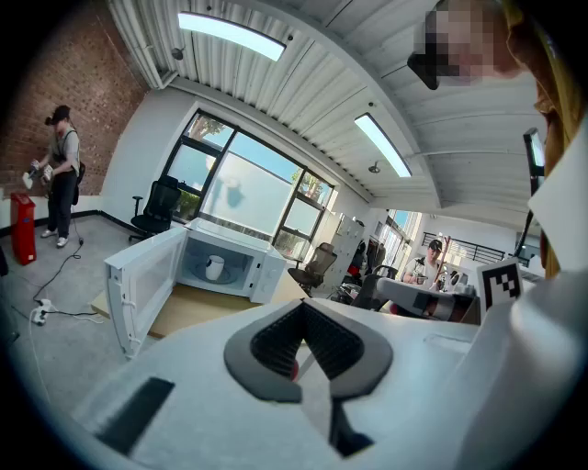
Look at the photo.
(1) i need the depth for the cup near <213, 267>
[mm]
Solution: 546mm
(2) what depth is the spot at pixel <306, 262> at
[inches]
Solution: 135.6in
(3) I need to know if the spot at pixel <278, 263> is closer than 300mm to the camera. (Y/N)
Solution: N
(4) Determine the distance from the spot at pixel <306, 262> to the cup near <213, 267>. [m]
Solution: 3.015m
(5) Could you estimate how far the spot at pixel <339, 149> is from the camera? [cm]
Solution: 239.4cm
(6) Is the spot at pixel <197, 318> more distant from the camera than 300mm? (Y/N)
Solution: Y
